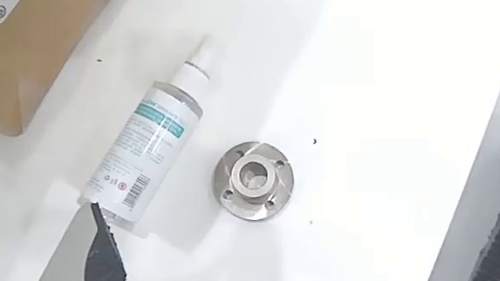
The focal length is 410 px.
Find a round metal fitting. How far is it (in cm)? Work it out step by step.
Position in the image: (254, 177)
Edges: (212, 181), (293, 181)
Apparent size = 293 - 212 = 81 px
Physical size ~ 5.7 cm
Distance from the camera = focal length * physical size / apparent size = 410 * 5.7 / 81 = 28.9 cm
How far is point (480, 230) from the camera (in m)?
0.960
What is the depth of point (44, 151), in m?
0.289
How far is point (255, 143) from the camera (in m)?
0.295
